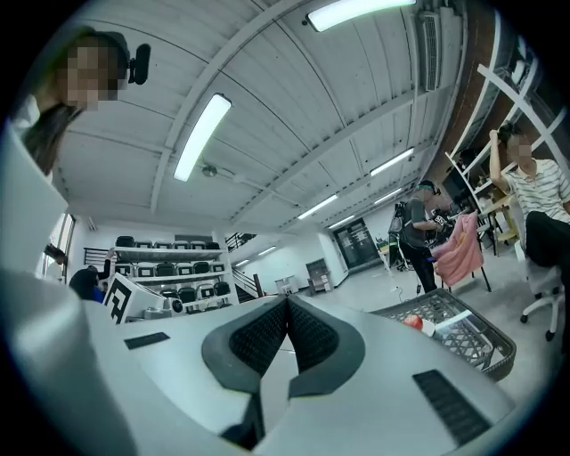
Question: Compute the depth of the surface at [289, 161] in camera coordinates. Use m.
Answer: 2.37 metres

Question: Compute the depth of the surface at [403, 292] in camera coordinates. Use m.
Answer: 1.91 metres

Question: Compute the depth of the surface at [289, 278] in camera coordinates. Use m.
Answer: 4.86 metres

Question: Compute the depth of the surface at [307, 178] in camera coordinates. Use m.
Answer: 3.01 metres

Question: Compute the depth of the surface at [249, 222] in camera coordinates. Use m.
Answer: 4.11 metres

